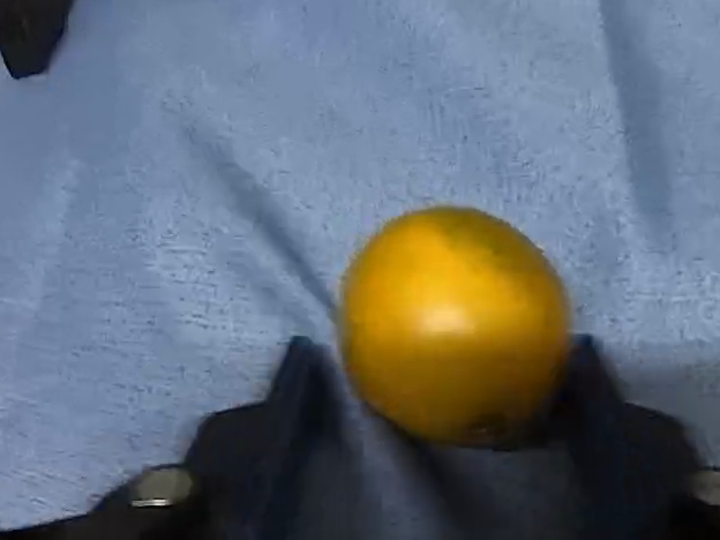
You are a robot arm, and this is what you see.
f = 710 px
What does the lone yellow-orange fruit located at (455, 323) measure across? Give it in millimetres. Use a full sentence.
The true width of the lone yellow-orange fruit located at (455, 323) is 36 mm.
